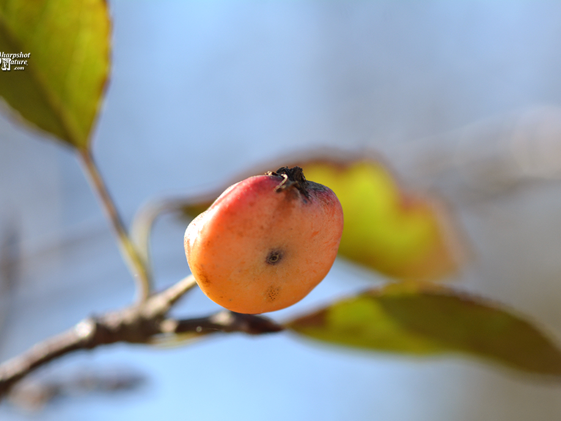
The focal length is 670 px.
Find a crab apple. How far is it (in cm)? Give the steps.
Location: (265, 242)
Edge pixels: (197, 283), (336, 198)
Span in pixels = sqrt((336 - 197)^2 + (283 - 198)^2) = 163 px
Physical span ≈ 1.3 cm
Distance from the camera = focal length * physical span / span in pixels = 670 * 1.3 / 163 = 5.3 cm
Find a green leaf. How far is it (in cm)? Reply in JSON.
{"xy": [439, 329], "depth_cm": 7.5}
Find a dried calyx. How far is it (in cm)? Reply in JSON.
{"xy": [291, 180], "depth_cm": 5.3}
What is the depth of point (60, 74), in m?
0.081
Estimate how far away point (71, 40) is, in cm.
7.8
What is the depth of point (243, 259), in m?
0.053
